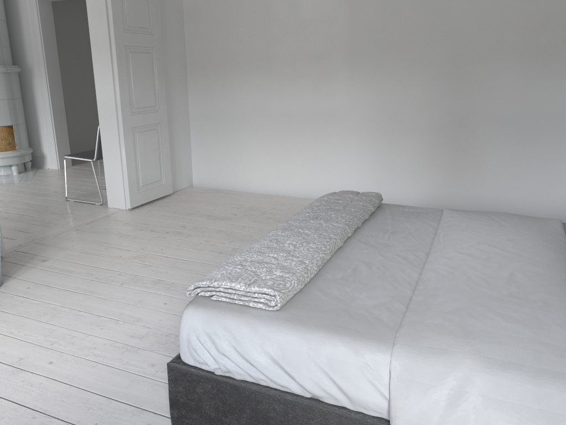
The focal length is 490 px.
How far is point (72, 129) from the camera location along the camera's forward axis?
25.5 ft

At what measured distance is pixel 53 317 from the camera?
264 centimetres

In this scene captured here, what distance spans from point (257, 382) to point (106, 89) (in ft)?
11.8

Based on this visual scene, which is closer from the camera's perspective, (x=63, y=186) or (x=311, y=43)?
(x=311, y=43)

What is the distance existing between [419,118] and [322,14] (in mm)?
1327

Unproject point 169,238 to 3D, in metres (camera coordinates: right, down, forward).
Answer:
(-0.90, 0.22, 3.88)

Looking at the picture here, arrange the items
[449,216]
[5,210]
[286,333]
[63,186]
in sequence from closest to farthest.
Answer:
[286,333]
[449,216]
[5,210]
[63,186]

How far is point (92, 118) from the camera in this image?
8.14 meters

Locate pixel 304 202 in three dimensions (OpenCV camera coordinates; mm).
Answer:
(213, -80, 4901)

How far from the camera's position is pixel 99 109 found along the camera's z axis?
4.49m

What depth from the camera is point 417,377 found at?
1.31 m

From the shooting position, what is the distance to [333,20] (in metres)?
4.56

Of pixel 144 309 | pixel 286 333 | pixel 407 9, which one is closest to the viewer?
pixel 286 333

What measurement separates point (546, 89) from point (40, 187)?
525 cm

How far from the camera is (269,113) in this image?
5.06 m

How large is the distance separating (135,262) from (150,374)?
1377 mm

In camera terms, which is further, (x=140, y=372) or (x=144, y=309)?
(x=144, y=309)

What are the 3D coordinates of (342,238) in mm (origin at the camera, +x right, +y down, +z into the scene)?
(250, 118, 2066)

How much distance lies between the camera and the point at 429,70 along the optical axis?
14.2 feet

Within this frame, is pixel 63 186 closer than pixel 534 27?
No

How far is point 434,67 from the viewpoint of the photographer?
4306 millimetres

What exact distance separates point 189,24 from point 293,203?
2.20 metres

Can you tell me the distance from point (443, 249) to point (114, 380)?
1.48 m
